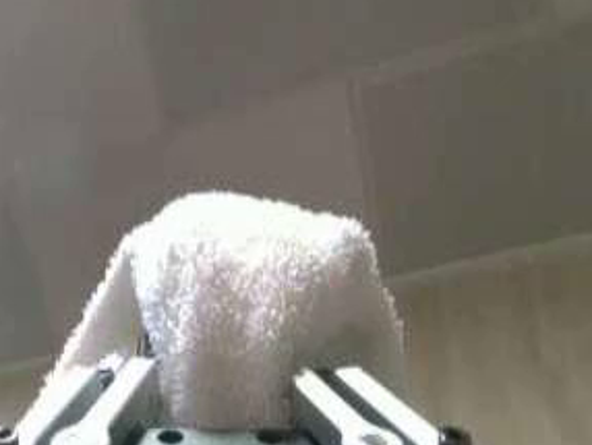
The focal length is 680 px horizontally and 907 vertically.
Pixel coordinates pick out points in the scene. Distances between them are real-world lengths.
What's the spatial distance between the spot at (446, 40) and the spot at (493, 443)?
431 mm

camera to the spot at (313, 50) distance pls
1056 mm

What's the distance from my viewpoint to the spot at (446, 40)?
1051 mm

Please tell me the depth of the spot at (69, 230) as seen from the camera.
1174 mm

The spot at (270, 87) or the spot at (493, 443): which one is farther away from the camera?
The spot at (270, 87)

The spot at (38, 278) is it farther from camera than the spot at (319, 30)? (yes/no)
Yes

